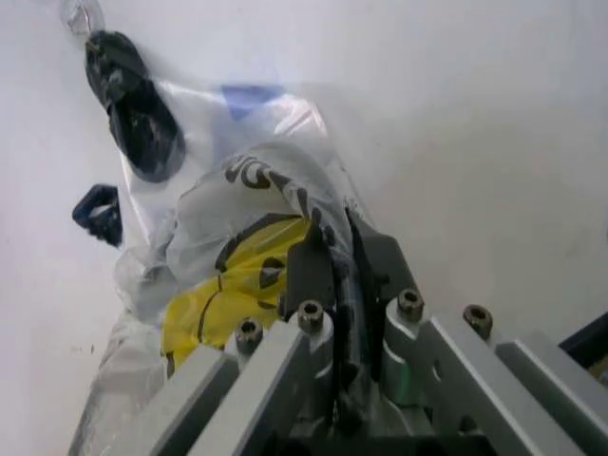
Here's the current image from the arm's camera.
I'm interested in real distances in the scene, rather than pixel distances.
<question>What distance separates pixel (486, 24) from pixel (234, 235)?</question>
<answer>About 11.8 inches</answer>
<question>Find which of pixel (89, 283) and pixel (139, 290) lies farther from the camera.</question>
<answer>Pixel (89, 283)</answer>
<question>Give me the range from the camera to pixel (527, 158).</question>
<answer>About 13.5 inches</answer>
